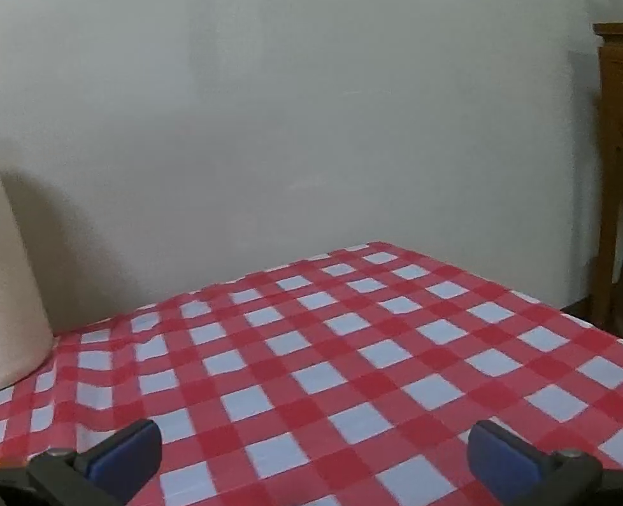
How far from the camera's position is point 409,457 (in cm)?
24.4

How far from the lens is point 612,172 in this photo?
2.360ft

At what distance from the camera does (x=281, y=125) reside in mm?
573

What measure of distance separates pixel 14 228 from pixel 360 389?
0.346m

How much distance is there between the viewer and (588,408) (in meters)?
0.249

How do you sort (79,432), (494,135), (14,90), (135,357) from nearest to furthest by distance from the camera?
(79,432), (135,357), (14,90), (494,135)

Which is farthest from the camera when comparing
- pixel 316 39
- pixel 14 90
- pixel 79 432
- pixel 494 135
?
pixel 494 135

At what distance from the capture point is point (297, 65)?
22.28 inches

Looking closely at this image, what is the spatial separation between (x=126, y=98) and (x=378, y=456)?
1.484ft

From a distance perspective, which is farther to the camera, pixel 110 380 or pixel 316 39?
pixel 316 39

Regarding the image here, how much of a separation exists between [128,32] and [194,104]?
119mm

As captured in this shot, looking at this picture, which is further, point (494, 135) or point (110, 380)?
point (494, 135)

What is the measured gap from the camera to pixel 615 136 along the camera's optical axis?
695mm

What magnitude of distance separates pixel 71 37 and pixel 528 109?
2.312 ft

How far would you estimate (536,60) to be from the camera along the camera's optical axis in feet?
2.396

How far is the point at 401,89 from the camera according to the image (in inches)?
24.91

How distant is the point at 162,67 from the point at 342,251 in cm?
31.6

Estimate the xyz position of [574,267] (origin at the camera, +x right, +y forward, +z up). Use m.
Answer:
(0.548, 0.887, -0.017)

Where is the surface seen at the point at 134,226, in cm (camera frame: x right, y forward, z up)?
(-20.5, 52.4, 3.5)

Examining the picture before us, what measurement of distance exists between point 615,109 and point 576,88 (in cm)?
13.7

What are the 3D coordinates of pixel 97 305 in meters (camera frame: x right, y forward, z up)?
(-0.254, 0.522, -0.057)

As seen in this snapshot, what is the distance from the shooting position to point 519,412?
0.261 metres

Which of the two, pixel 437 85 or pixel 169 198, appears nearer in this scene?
pixel 169 198
